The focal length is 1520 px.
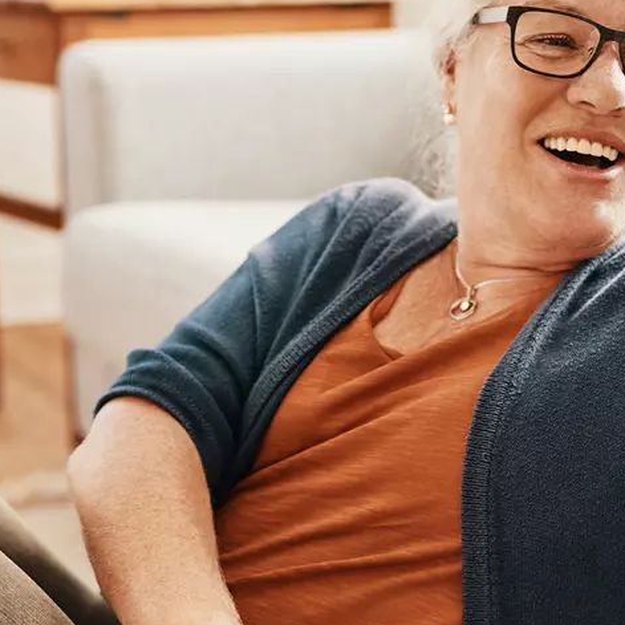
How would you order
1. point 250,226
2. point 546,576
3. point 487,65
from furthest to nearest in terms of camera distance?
1. point 250,226
2. point 487,65
3. point 546,576

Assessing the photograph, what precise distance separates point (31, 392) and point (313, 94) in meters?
1.15

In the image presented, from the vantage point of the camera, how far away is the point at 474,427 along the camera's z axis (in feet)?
3.25

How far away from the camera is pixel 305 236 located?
4.15ft

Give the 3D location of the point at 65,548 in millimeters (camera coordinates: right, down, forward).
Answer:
(-358, 343, 2219)

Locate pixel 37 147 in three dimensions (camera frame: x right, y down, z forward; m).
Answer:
(-0.70, -0.42, 3.89)

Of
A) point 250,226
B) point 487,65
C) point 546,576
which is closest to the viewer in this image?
point 546,576

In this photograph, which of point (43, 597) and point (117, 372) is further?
point (117, 372)

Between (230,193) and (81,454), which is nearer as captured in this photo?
(81,454)

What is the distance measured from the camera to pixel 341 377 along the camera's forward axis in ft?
3.71

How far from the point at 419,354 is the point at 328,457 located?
0.10 meters

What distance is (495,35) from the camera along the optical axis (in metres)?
1.14

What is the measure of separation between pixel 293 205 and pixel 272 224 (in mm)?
222

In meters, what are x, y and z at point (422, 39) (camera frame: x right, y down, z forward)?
(0.17, -0.42, 2.34)

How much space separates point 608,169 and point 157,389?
0.37 m

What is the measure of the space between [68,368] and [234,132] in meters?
0.48

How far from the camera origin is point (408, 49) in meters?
2.41

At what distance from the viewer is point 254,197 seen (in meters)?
2.30

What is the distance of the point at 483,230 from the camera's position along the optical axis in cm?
116

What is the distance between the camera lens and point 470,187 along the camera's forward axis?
1.18 m

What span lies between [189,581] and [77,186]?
1.38m

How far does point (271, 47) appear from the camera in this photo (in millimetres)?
2313

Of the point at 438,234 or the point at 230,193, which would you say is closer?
the point at 438,234
